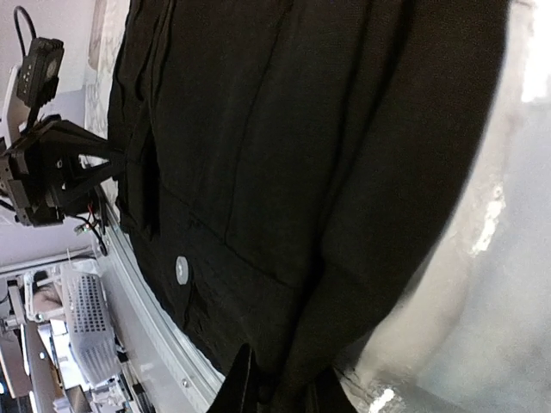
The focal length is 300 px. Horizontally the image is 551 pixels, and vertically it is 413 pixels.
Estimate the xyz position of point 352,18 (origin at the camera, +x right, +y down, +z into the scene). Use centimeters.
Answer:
(2.0, -4.5, 6.0)

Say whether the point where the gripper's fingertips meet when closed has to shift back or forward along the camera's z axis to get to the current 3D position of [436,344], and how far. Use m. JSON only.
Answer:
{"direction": "back", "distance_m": 0.031}

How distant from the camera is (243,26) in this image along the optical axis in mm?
92

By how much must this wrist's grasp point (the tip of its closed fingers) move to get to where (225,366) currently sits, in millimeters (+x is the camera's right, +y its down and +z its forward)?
(-25, 38, 53)

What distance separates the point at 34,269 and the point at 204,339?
0.740 m

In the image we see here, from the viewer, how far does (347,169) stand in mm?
72

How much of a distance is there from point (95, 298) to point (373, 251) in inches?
29.41

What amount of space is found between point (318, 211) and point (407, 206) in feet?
0.082

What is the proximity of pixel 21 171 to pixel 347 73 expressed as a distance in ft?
0.790

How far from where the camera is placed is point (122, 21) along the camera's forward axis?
0.803ft

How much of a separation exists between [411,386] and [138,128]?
20.2 cm

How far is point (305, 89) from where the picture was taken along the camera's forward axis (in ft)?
0.244

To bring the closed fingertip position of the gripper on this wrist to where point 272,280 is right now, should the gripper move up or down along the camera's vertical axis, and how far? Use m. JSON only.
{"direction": "up", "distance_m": 0.027}

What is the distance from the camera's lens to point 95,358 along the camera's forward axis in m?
0.569

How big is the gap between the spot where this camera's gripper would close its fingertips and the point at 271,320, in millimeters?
13

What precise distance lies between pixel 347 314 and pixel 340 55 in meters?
0.068

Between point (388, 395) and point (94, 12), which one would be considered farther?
point (94, 12)

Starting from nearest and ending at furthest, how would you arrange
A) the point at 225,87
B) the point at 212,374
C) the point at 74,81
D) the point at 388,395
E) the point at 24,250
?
the point at 388,395 → the point at 225,87 → the point at 212,374 → the point at 74,81 → the point at 24,250

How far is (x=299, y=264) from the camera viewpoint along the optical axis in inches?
3.39

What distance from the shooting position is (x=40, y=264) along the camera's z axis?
0.615 m

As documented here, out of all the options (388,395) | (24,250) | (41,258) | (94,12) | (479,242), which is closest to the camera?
(479,242)

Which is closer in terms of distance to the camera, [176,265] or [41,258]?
[176,265]

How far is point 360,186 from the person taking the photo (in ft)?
0.224

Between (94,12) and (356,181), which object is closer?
(356,181)

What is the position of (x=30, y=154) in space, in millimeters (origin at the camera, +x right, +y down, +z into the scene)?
(-185, -39, 177)

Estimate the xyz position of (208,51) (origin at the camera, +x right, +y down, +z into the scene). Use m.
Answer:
(-0.025, -0.064, 0.111)

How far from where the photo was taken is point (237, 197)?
105mm
